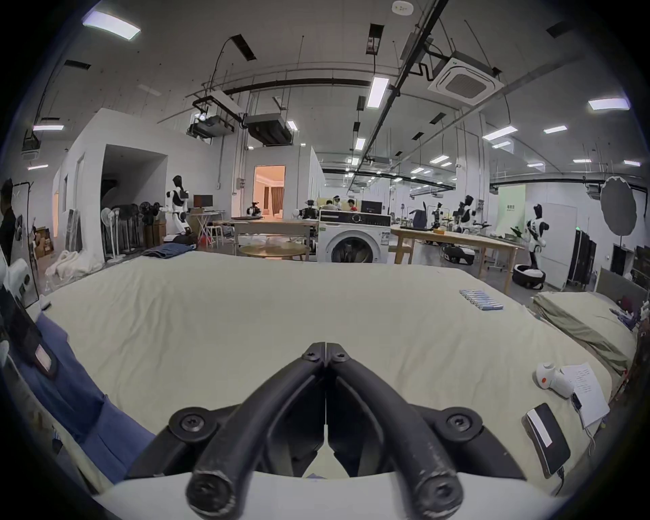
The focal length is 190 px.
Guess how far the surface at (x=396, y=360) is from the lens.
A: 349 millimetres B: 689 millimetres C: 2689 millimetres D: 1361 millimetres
A: 349 millimetres
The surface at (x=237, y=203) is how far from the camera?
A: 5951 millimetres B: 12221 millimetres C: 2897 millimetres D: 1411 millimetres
A: 5951 millimetres
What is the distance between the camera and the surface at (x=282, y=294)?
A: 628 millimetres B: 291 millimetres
A: 628 millimetres
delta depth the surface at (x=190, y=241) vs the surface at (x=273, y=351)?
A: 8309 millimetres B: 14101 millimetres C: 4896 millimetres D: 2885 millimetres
D: 2885 millimetres
